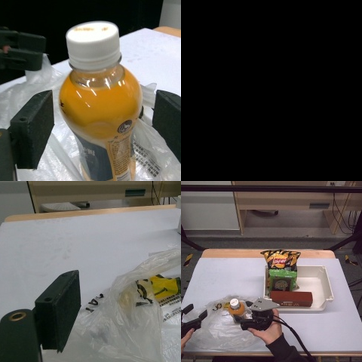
Estimate depth: the bag near (x=133, y=294).
174 millimetres.
what depth is the spot at pixel (x=99, y=278) at
259 millimetres.
the spot at pixel (x=177, y=307) or the spot at pixel (x=64, y=253) nearer to camera
The spot at pixel (x=177, y=307).
How far from the camera would you say the spot at pixel (x=101, y=266) is?
282 millimetres.
Please compute the straight-line distance between the spot at pixel (x=177, y=307) and the bag near (x=133, y=294).
81 millimetres.
Please report how much more distance separates the camera from the spot at pixel (x=64, y=210) than from the spot at pixel (x=51, y=237).
1512 millimetres.
Less than 210 millimetres from the camera: is that where the spot at pixel (x=153, y=231) is? Return a boolean.
False
